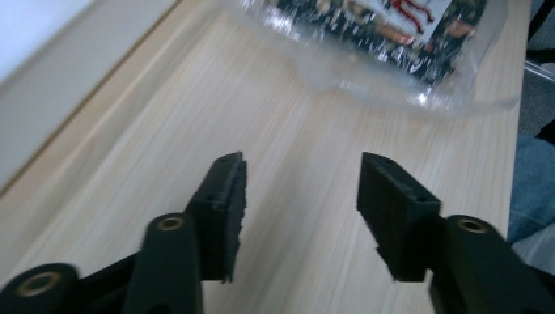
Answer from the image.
| the bag seen at x=392, y=45 depth value | 196 mm |
| depth reading for the spot at pixel x=195, y=185 | 156 mm |
| camera depth of the spot at pixel x=220, y=47 | 194 mm |
| dist the bag seen at x=392, y=45 to the spot at pixel x=354, y=83 | 38 mm |
